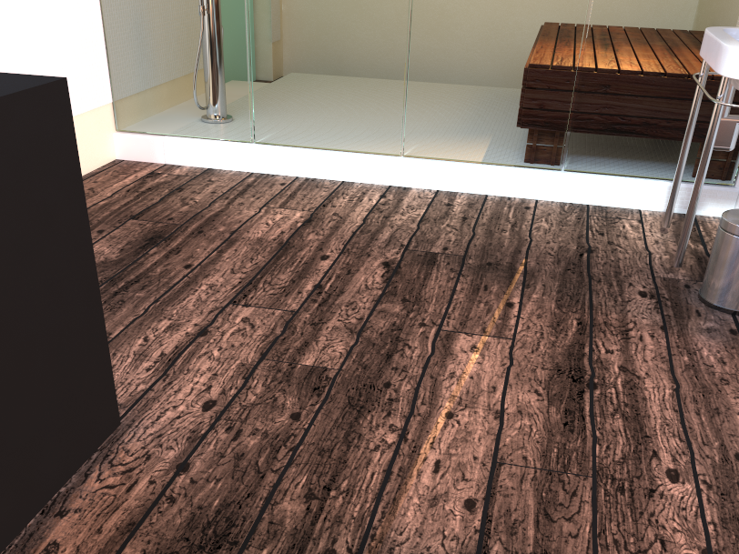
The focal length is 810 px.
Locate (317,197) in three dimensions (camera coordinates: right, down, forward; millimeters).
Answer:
(-219, -330, 3395)

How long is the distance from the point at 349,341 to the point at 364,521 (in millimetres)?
734

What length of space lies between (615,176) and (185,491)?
94.4 inches

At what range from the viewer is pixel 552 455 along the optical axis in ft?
5.80

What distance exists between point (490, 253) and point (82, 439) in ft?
5.37

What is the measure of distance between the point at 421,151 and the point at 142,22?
1.34m

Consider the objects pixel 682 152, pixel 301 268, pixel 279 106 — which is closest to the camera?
pixel 301 268

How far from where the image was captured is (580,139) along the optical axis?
132 inches

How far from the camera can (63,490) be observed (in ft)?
5.28

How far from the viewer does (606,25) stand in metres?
3.15

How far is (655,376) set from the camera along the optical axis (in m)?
2.10

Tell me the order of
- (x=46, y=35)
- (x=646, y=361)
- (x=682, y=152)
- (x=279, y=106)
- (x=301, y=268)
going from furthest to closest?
(x=279, y=106) → (x=46, y=35) → (x=682, y=152) → (x=301, y=268) → (x=646, y=361)

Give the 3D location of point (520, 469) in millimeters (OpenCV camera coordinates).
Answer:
(325, 416, 1718)

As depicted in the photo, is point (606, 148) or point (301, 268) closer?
point (301, 268)

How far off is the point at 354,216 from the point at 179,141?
105cm

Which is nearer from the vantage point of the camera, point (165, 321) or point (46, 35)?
point (165, 321)

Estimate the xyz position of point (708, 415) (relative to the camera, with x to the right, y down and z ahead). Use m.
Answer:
(0.82, 0.34, 1.94)

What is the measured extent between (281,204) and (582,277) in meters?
1.26

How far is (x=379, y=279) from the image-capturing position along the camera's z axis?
8.60 feet

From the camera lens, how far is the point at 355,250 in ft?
9.36

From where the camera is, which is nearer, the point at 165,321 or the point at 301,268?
the point at 165,321

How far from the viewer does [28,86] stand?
1.37 m

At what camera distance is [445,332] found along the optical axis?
2.29 m
